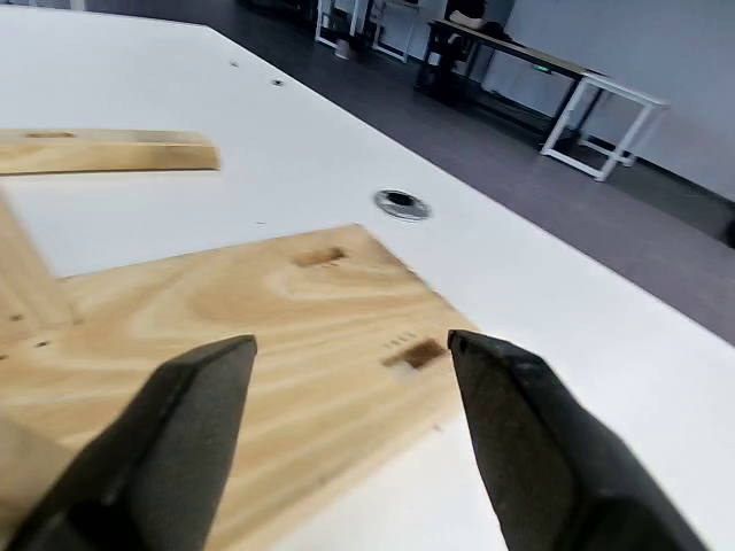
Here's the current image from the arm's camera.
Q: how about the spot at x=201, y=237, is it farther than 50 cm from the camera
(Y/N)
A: N
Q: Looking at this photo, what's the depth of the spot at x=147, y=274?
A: 19 cm
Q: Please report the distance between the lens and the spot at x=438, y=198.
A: 38 cm
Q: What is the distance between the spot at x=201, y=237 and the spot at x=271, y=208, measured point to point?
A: 6 cm
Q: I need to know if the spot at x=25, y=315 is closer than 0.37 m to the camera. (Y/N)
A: Y
